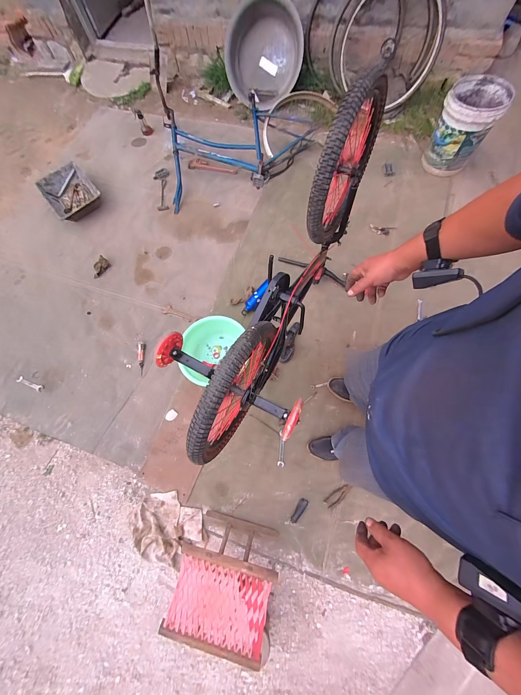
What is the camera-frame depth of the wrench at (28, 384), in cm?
134.7
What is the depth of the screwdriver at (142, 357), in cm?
137.2
